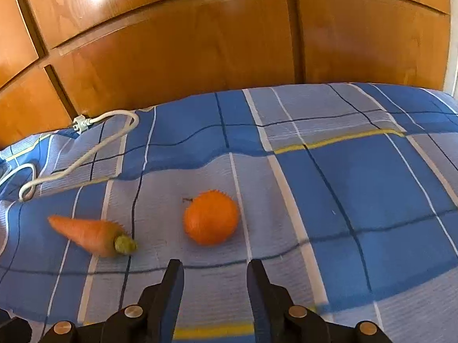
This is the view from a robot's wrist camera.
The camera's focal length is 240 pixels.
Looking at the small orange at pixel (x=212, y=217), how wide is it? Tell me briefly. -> Just about 39 mm.
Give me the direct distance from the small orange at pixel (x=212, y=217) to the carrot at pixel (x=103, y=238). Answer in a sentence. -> It's about 87 mm.
